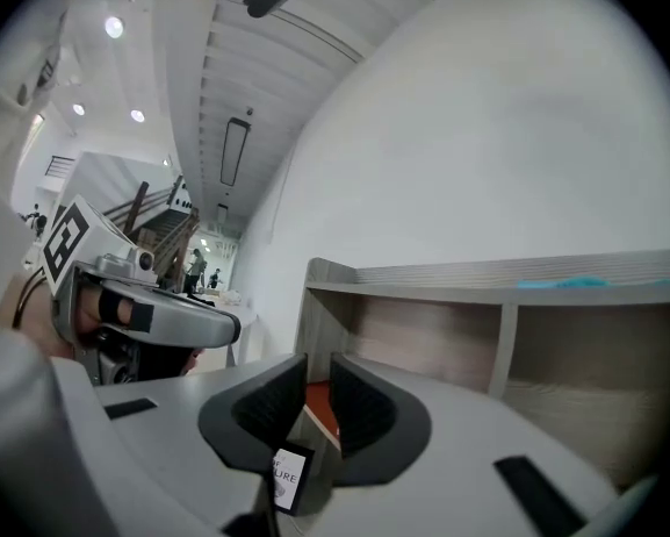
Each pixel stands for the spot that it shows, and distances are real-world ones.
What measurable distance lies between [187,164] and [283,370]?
3093mm

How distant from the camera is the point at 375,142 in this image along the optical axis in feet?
1.587

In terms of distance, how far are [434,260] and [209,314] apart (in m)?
0.317

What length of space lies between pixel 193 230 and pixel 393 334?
4.738 m

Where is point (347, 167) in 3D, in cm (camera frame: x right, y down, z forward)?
(5.0, -36.7, 59.0)

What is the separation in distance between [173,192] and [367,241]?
6.920 metres

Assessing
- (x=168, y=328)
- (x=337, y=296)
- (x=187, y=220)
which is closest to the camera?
(x=168, y=328)

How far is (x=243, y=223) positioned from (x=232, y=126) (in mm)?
3387

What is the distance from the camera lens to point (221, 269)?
186.59 inches

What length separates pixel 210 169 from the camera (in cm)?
216.2

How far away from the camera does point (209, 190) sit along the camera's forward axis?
2743 mm

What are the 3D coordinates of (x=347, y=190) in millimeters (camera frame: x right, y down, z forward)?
(44, -261, 556)

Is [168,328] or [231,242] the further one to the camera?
[231,242]

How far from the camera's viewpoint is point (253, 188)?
2.693 m

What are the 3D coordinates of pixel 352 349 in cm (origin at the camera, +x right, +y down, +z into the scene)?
(4.1, 18.5, 37.9)

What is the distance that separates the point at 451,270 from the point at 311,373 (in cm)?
32.9

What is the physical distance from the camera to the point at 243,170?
2.220 metres

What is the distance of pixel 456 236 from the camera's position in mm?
256

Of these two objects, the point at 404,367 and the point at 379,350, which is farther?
the point at 379,350

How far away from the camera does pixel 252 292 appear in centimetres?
145.3

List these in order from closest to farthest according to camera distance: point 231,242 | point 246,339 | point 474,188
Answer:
point 474,188, point 246,339, point 231,242

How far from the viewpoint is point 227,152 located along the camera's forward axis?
144.4cm

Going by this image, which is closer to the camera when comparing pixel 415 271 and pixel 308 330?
pixel 415 271
